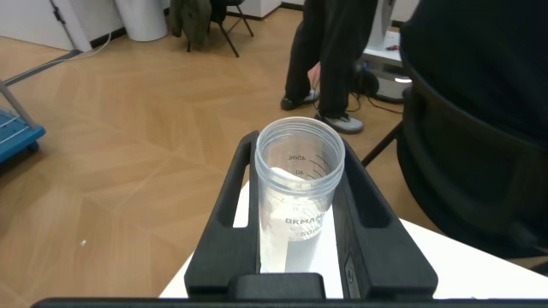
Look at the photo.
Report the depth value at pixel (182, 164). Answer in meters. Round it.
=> 1.38m
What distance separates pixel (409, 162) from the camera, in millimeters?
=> 826mm
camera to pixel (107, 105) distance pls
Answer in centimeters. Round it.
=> 174cm
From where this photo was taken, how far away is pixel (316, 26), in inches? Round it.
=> 53in
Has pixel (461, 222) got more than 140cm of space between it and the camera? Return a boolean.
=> false
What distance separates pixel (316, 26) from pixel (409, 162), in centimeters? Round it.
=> 85cm
